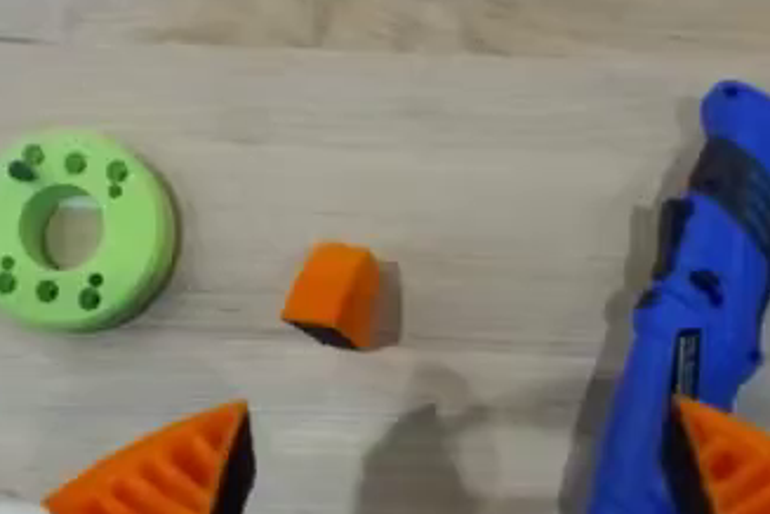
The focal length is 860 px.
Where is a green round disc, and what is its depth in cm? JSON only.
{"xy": [62, 166], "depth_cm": 37.7}
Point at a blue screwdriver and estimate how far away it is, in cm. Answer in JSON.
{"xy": [726, 225], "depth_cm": 34.9}
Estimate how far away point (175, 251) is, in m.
0.393
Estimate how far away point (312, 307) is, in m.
0.304
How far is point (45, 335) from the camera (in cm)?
39.4
